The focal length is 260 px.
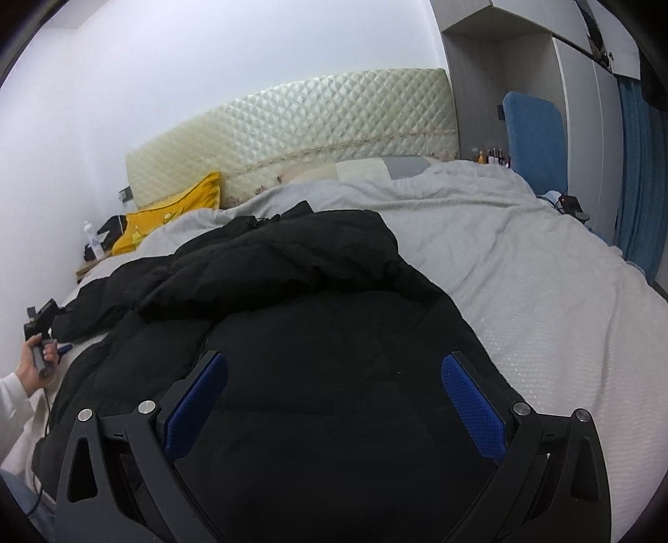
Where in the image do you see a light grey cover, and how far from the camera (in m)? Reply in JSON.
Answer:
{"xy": [522, 267], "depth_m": 0.321}

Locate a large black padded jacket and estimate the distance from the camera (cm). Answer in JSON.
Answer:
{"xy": [317, 334], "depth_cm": 24.5}

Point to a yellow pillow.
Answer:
(175, 213)

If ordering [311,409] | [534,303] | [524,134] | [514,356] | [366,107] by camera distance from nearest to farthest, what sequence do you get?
[311,409]
[514,356]
[534,303]
[524,134]
[366,107]

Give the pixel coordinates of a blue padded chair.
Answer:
[535,138]

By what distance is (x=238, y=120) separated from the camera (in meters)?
0.936

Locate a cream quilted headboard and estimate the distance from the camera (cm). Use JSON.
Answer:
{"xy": [301, 138], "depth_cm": 98.8}

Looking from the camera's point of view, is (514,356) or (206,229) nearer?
(514,356)

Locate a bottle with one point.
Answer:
[94, 242]

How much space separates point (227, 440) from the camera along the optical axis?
0.144 metres

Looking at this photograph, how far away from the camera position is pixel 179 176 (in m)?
1.022

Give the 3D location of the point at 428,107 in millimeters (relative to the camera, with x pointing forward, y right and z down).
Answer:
(903, 433, -764)

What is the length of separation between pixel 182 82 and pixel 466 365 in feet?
4.934

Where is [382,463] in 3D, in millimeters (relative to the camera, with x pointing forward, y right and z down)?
(125, 31, 113)

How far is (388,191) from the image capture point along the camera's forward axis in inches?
24.26

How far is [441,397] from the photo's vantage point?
165mm

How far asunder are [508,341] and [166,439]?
289mm

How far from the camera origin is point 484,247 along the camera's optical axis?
1.279 feet

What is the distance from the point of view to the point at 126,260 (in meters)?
0.702

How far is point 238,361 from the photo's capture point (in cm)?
21.9

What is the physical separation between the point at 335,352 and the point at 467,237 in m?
0.355

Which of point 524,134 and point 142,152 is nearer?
point 524,134

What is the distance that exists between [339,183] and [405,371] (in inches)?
22.85
